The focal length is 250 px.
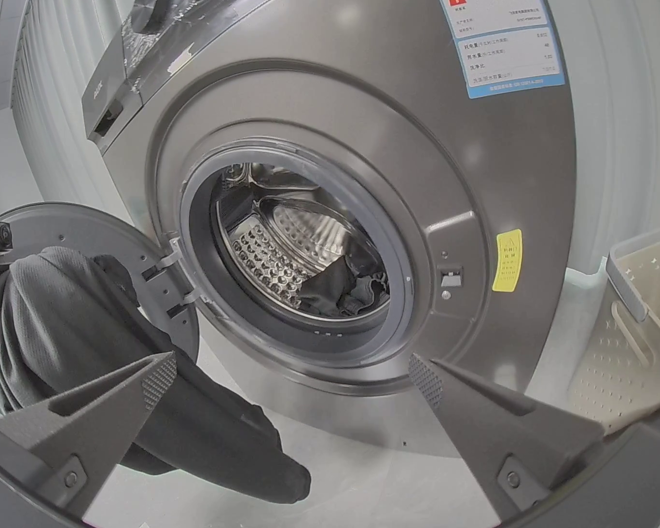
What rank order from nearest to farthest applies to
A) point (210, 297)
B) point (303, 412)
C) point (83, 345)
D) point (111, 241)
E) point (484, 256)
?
point (83, 345) < point (484, 256) < point (111, 241) < point (210, 297) < point (303, 412)

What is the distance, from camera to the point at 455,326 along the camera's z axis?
0.240 m

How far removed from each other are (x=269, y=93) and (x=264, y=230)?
49.2 centimetres

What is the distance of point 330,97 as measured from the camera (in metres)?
0.161

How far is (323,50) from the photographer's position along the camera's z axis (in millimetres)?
136

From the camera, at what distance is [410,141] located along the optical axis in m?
0.162

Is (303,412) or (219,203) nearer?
(219,203)

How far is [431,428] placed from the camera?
0.370 m

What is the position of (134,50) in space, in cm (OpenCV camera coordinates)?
(-20.7, -23.1, 15.9)

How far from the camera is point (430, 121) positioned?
0.146m

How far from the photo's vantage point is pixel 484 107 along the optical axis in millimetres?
128

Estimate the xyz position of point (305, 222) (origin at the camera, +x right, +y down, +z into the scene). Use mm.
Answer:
(-59, -102, 613)

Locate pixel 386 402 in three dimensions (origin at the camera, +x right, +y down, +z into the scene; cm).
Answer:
(9.0, 21.3, 36.8)

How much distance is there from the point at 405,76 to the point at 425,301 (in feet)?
0.623

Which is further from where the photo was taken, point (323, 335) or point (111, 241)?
point (323, 335)

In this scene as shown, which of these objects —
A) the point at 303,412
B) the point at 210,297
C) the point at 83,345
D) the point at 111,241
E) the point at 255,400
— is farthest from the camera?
the point at 255,400

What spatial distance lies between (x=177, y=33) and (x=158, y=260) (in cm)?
31.4

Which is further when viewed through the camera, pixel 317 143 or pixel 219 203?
pixel 219 203

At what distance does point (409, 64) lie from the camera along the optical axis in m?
0.127

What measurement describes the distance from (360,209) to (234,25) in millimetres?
184

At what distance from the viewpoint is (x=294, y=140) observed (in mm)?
194

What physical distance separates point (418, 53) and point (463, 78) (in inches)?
1.25

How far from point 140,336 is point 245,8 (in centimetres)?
27.5
